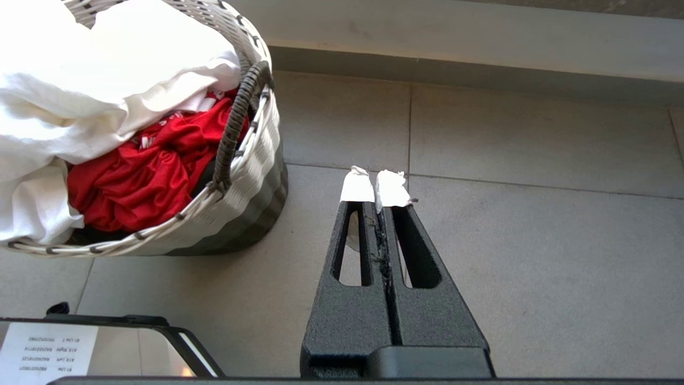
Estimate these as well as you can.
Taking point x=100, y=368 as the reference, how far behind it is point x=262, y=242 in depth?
29.9 centimetres
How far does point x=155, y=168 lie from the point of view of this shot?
34.7 centimetres
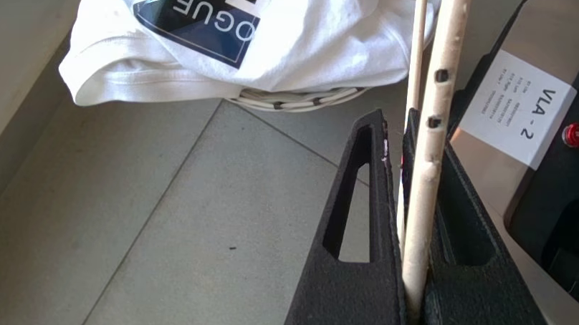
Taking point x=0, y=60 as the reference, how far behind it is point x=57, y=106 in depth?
15.3 centimetres
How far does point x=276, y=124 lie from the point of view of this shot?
77.2 centimetres
